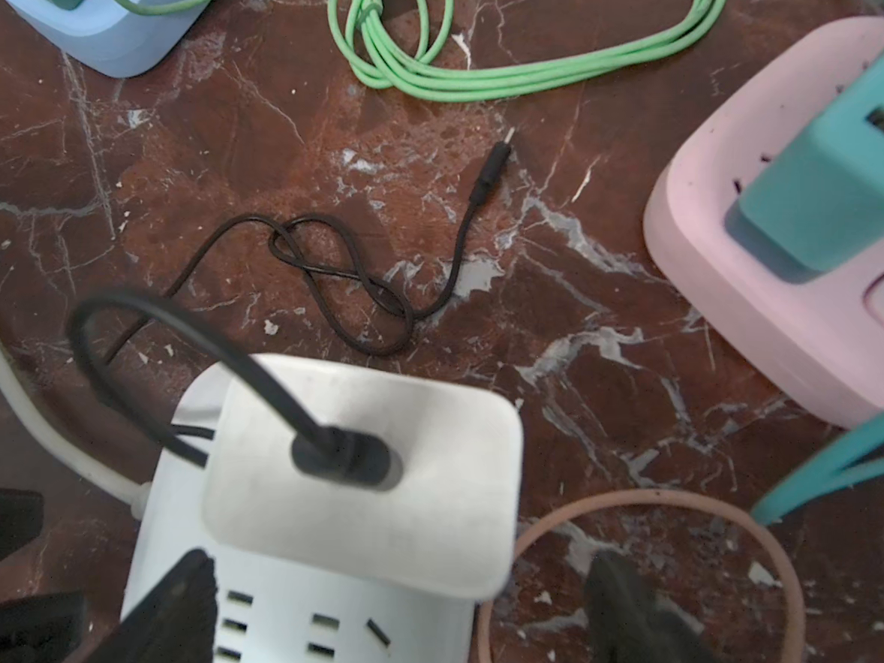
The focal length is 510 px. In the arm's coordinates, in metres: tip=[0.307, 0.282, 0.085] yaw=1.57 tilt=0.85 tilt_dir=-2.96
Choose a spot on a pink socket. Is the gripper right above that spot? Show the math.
Pink socket: pixel (861, 297)
Where the gripper would land: (387, 574)
Gap right in the picture ≈ 0.119 m
Gap up in the picture ≈ 0.058 m
Picture right, in the arm's axes = (cos(yaw), sin(yaw)) = (cos(1.57), sin(1.57)) = (0.001, 1.000)
Picture up, in the arm's axes = (-sin(yaw), cos(yaw)) = (-1.000, 0.001)
Move = gap right × picture right + gap up × picture up = 0.119 × (0.001, 1.000) + 0.058 × (-1.000, 0.001) = (-0.058, 0.119) m
Target = tip + move = (0.307, 0.282) + (-0.058, 0.119) = (0.249, 0.401) m
Length of the move = √((-0.058)² + 0.119²) = 0.132 m
Lined up (within 0.02 m)? 0.132 ≥ 0.02, so no
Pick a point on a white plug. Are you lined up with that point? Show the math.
White plug: pixel (443, 499)
Where the gripper would land: (387, 574)
Gap right in the picture ≈ 0.012 m
Gap up in the picture ≈ 0.013 m
Picture right, in the arm's axes = (cos(yaw), sin(yaw)) = (cos(1.57), sin(1.57)) = (0.001, 1.000)
Picture up, in the arm's axes = (-sin(yaw), cos(yaw)) = (-1.000, 0.001)
Move = gap right × picture right + gap up × picture up = 0.012 × (0.001, 1.000) + 0.013 × (-1.000, 0.001) = (-0.013, 0.012) m
Target = tip + move = (0.307, 0.282) + (-0.013, 0.012) = (0.294, 0.294) m
Length of the move = √((-0.013)² + 0.012²) = 0.018 m
Lined up (within 0.02 m)? 0.018 < 0.02, so yes
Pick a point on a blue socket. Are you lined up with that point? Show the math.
Blue socket: pixel (118, 44)
Where the gripper would land: (387, 574)
Gap right in the picture ≈ -0.132 m
Gap up in the picture ≈ 0.189 m
Picture right, in the arm's axes = (cos(yaw), sin(yaw)) = (cos(1.57), sin(1.57)) = (0.001, 1.000)
Picture up, in the arm's axes = (-sin(yaw), cos(yaw)) = (-1.000, 0.001)
Move = gap right × picture right + gap up × picture up = -0.132 × (0.001, 1.000) + 0.189 × (-1.000, 0.001) = (-0.189, -0.132) m
Target = tip + move = (0.307, 0.282) + (-0.189, -0.132) = (0.118, 0.150) m
Length of the move = √((-0.189)² + (-0.132)²) = 0.231 m
Lined up (within 0.02 m)? 0.231 ≥ 0.02, so no
